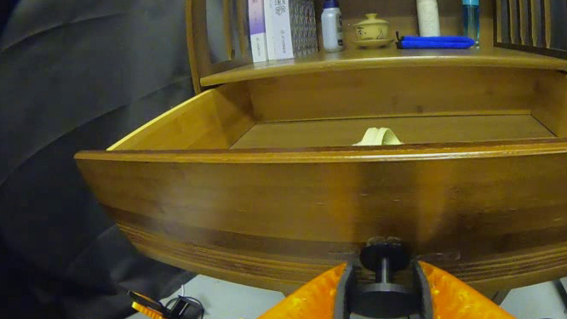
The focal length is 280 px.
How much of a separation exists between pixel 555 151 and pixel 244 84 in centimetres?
45.2

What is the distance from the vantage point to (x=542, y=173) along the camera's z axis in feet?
0.288

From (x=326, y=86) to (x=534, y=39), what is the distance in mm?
379

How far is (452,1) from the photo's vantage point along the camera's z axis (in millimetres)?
450

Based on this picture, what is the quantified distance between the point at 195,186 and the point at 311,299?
100mm

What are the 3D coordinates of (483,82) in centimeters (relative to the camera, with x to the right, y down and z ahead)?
(29.2, -13.9, 32.6)

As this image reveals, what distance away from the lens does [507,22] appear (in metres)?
0.357

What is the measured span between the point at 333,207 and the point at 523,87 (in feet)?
1.331

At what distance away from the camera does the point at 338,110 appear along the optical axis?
442 mm

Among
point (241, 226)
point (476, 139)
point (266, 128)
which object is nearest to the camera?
point (241, 226)

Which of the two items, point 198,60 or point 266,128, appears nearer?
point 198,60

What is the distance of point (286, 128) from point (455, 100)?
0.279 metres

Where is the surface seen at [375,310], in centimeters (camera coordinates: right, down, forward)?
(3.7, 8.5, 11.3)

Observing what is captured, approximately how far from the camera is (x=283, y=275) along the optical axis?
0.179 m

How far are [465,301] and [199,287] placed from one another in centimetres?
113.7

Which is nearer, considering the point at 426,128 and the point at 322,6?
the point at 426,128

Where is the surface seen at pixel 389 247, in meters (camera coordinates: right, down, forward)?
(0.051, 0.053, 0.130)

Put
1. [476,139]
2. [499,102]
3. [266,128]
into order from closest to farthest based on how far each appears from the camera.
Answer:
[476,139] → [499,102] → [266,128]

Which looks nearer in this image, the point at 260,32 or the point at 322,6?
the point at 260,32

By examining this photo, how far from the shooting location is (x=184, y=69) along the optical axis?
0.949 m

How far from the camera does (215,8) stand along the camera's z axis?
863mm

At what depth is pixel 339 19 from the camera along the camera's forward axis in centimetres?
48.3

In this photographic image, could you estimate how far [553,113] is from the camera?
242 mm
